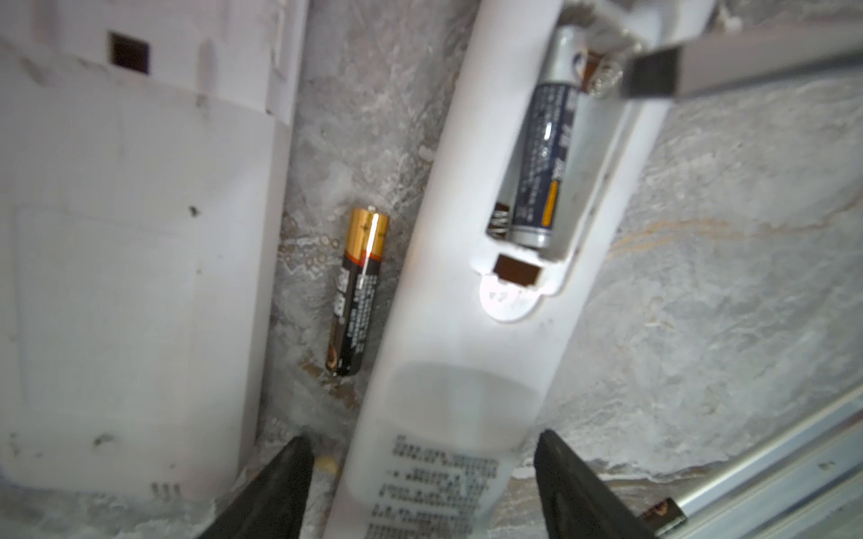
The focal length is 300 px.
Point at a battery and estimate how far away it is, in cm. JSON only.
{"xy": [366, 231], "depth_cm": 7.4}
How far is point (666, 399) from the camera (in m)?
0.113
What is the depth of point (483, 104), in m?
0.065
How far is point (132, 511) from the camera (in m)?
0.094
